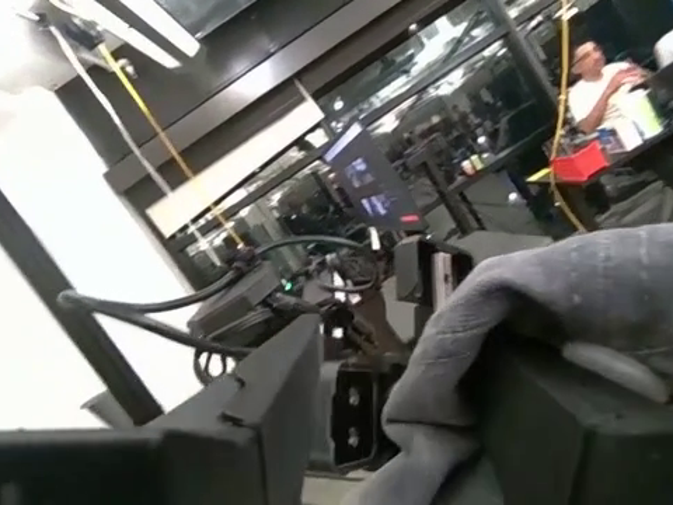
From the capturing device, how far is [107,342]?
26.12 inches

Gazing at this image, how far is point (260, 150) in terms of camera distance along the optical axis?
3.992 meters

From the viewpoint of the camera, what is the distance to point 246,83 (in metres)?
3.775

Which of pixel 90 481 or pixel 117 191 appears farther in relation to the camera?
pixel 117 191

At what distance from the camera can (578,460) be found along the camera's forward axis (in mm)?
60

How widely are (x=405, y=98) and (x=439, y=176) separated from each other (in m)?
2.594

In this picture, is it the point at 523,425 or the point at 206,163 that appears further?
the point at 206,163

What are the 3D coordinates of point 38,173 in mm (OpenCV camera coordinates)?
(-2139, -571, 3322)

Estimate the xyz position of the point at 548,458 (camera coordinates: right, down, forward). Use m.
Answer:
(0.032, 0.031, 0.067)

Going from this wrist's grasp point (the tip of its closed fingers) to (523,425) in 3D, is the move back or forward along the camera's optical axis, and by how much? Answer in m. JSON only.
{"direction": "back", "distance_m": 0.035}

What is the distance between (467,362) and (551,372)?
0.024 m

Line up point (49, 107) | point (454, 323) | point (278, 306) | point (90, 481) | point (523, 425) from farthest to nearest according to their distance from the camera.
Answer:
point (49, 107), point (278, 306), point (454, 323), point (523, 425), point (90, 481)

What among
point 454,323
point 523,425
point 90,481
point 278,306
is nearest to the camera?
point 90,481

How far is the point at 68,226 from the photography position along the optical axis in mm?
3323

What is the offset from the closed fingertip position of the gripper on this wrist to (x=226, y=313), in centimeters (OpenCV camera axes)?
(-8.2, 1.9, 17.2)

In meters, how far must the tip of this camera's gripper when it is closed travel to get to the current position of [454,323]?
0.017

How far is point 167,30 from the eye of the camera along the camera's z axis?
6.896ft

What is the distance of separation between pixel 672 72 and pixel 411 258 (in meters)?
2.976

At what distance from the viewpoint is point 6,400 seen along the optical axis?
8.849 feet

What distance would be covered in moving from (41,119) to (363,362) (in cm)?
410.5

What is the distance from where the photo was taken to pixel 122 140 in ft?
12.420

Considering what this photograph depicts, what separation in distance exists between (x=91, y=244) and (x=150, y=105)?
4.011 ft

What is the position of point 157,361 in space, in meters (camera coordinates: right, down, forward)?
(-1.274, 0.776, 3.286)

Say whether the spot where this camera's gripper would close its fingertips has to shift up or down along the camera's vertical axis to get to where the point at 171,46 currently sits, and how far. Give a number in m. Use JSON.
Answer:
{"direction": "up", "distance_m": 1.013}

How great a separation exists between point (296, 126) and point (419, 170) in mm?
2527

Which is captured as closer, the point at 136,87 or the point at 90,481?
the point at 90,481

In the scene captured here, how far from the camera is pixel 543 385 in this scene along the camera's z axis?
6.8 cm
